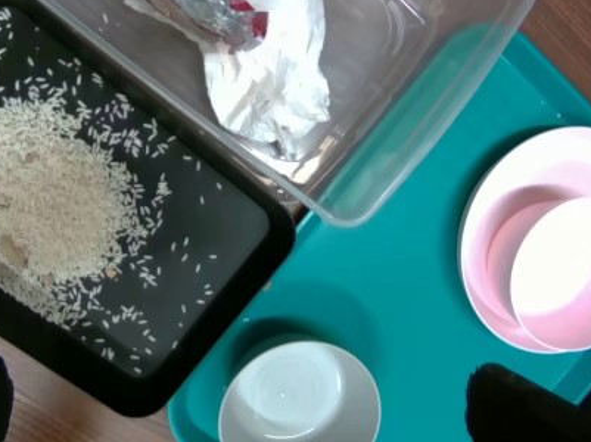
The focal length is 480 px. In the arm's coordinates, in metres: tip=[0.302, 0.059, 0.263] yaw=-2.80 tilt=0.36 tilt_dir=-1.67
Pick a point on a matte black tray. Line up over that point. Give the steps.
Matte black tray: pixel (133, 394)
Where the gripper would land: (183, 212)
Offset right in the picture: about -0.039 m
Offset up in the picture: about -0.141 m
Picture right, in the arm's axes = (cos(yaw), sin(yaw)) = (cos(-2.80), sin(-2.80)) = (-0.942, -0.335)
Picture up, in the arm's axes = (-sin(yaw), cos(yaw)) = (0.335, -0.942)
Move = offset right * picture right + offset up * picture up = -0.039 * (-0.942, -0.335) + (-0.141) * (0.335, -0.942) = (-0.010, 0.146) m
Goal = tip + move = (0.302, 0.059) + (-0.010, 0.146) = (0.292, 0.205) m
Distance to move = sqrt((-0.010)^2 + 0.146^2) = 0.146 m
Already lined up (within 0.02 m)? 0.146 >= 0.02, so no
